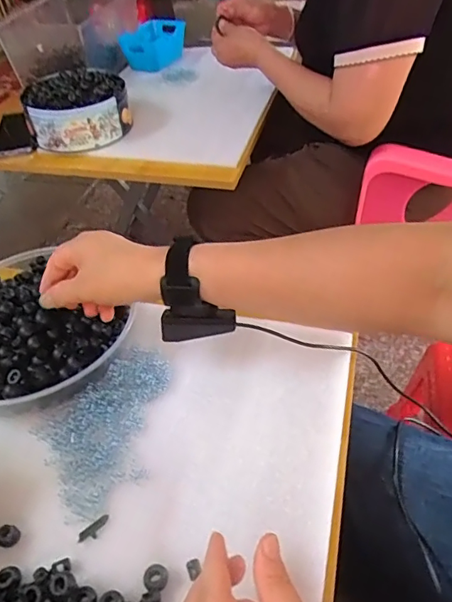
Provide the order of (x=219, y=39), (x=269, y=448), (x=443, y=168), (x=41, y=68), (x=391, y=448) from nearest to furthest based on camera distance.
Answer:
1. (x=269, y=448)
2. (x=391, y=448)
3. (x=443, y=168)
4. (x=219, y=39)
5. (x=41, y=68)

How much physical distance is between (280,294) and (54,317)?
0.761ft

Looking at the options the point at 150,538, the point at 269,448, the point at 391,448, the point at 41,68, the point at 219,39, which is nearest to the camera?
the point at 150,538

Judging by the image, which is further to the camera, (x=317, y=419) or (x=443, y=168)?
(x=443, y=168)

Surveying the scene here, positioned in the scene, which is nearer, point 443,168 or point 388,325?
point 388,325

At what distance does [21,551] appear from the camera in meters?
0.373

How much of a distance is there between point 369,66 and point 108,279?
0.485 meters

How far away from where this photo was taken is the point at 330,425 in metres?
0.442

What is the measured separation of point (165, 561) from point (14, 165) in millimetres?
723

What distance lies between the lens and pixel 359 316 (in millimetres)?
382

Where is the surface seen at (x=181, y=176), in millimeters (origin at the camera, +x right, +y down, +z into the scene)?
(-72, -200, 774)

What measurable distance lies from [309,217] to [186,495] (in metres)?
0.606

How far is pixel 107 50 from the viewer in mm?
1035

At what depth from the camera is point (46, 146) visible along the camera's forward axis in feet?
2.708

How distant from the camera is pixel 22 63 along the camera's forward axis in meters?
0.998

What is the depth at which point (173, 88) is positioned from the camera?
100.7 centimetres

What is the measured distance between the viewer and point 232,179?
764 millimetres

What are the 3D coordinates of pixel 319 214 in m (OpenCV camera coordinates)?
(0.170, -0.159, 0.882)

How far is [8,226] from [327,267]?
1.406m

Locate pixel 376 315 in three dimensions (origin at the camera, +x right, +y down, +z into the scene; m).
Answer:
(0.117, 0.011, 0.374)

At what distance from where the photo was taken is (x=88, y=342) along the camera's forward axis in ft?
1.578

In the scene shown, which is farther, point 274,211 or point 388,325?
point 274,211

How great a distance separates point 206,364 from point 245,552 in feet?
0.588
